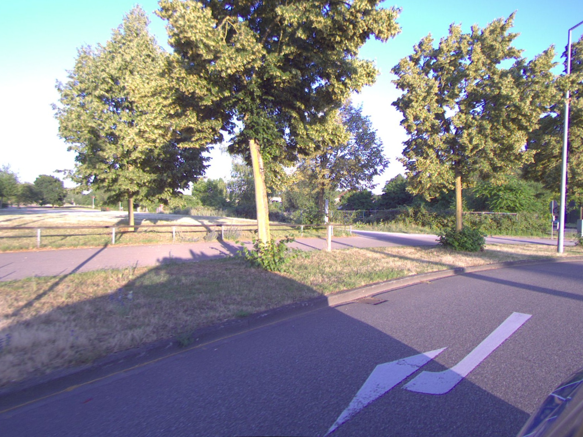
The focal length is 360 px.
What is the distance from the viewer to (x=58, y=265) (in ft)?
26.6

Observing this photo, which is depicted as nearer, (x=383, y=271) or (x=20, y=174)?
(x=383, y=271)

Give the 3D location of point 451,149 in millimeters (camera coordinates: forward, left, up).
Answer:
(16442, -7064, 2972)

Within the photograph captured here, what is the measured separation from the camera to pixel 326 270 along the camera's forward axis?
8.78 metres

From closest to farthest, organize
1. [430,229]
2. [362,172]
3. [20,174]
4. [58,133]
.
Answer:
[58,133] < [362,172] < [430,229] < [20,174]

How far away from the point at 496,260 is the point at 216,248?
29.6 feet

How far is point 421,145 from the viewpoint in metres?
14.3

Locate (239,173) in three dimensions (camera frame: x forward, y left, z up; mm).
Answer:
(8578, 1240, 1026)

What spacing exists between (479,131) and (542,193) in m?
29.4

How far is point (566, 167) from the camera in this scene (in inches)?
737

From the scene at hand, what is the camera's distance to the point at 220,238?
50.0 feet

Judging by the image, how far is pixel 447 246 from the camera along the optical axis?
1543cm

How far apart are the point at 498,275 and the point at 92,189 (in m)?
14.2

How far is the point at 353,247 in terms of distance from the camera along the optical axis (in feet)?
47.1

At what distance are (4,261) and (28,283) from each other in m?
2.76

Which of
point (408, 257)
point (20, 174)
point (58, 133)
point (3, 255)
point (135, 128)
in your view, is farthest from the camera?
point (20, 174)

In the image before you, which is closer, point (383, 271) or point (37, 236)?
point (383, 271)

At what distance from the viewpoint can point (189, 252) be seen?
11256mm

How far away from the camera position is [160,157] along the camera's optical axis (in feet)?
45.1

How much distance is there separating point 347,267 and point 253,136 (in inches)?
160

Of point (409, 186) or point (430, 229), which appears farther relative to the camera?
point (430, 229)

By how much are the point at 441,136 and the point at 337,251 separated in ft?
20.0

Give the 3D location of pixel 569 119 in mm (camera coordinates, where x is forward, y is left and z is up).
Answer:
(16426, -12049, 4158)
